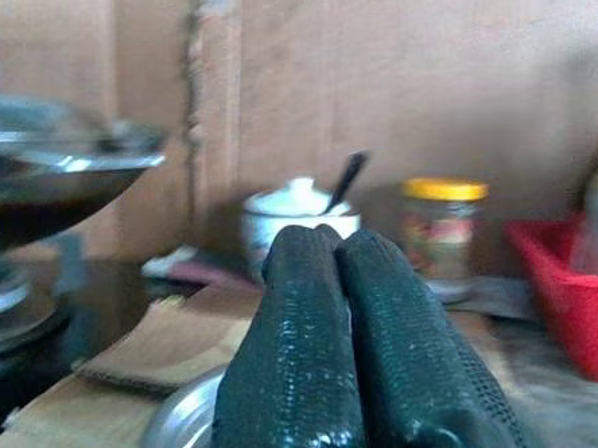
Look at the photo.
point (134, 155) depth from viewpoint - 30.8 centimeters
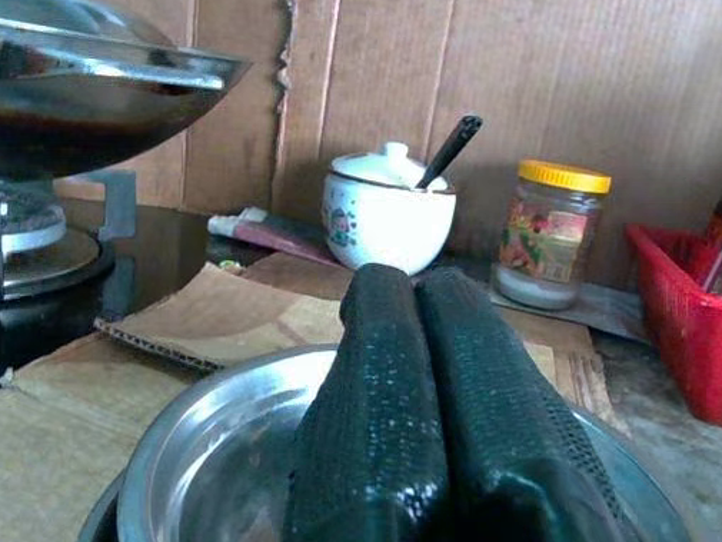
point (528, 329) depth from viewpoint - 42.6 centimeters
